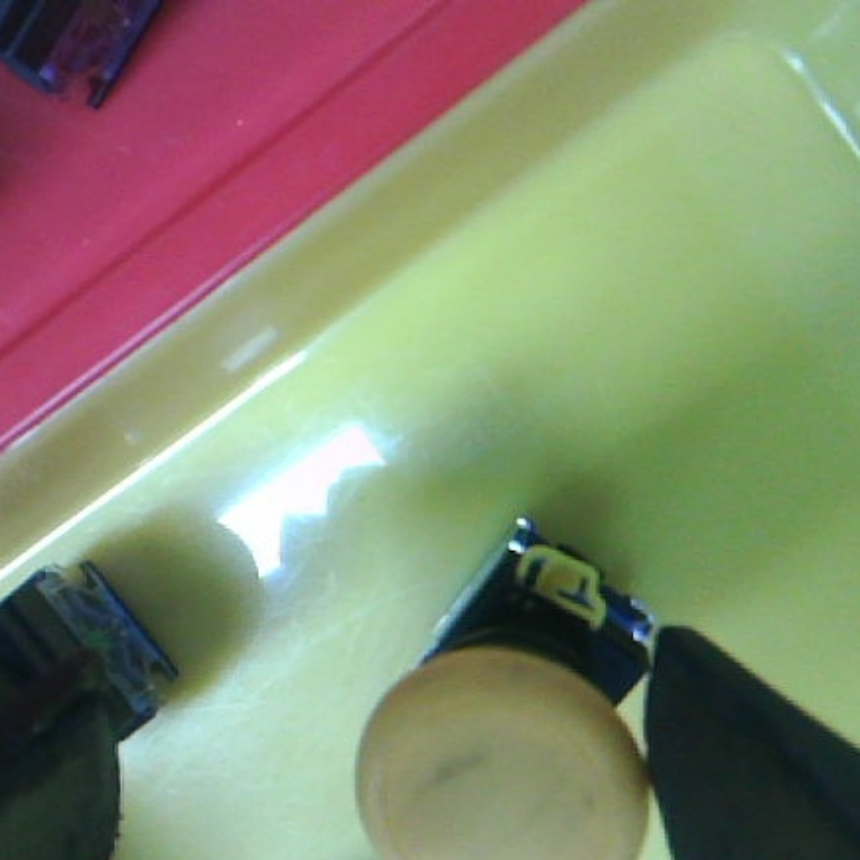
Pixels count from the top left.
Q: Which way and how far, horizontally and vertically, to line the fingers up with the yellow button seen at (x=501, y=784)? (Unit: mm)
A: Right by 13 mm; down by 6 mm
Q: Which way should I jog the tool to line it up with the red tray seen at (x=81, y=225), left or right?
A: Left
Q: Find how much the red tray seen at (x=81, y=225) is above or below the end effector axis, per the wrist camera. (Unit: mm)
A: Up by 44 mm
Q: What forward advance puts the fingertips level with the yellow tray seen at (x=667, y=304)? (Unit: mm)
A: 89 mm
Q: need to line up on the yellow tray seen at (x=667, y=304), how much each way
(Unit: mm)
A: Right by 57 mm; up by 31 mm
